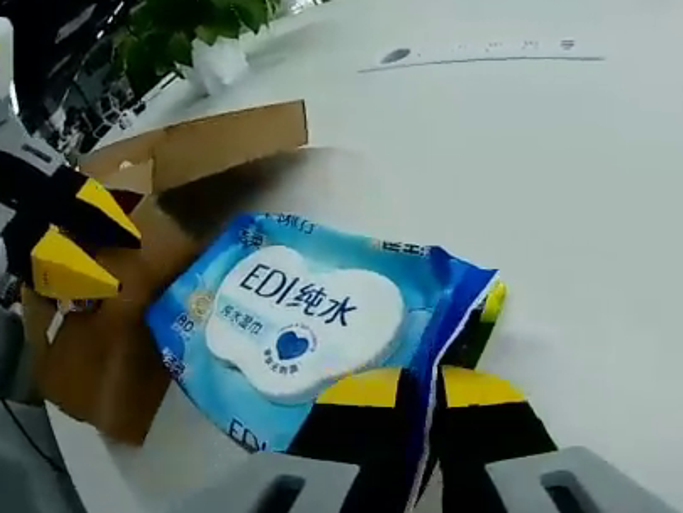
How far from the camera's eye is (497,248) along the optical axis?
6.92 inches

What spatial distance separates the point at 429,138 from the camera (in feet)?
0.840

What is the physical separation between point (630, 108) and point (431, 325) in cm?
22.9

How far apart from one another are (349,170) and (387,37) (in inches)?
12.41

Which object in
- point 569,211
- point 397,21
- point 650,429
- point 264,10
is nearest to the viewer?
point 650,429

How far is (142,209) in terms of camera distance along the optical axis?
199 mm

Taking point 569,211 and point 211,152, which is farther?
point 211,152

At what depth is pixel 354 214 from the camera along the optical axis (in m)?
0.242

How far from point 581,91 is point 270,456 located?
30.8 centimetres

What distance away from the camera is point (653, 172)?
14.7 cm

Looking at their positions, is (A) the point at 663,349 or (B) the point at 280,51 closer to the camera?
(A) the point at 663,349

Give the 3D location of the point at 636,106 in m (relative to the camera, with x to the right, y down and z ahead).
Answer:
(0.217, -0.110, 0.179)

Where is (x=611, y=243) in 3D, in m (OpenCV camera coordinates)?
(0.136, -0.003, 0.142)

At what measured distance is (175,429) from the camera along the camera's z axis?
0.200m

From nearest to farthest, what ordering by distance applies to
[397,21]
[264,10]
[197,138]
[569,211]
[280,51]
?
[569,211]
[197,138]
[397,21]
[264,10]
[280,51]

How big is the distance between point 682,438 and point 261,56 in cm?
89.2

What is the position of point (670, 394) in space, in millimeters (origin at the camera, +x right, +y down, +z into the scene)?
(129, 65, 91)

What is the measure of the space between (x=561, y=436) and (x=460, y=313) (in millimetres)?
70

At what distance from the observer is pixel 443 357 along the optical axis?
0.118m

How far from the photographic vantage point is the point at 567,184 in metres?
0.176

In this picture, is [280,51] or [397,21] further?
[280,51]

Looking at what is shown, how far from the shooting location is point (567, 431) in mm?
110

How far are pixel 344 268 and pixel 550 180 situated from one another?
134mm
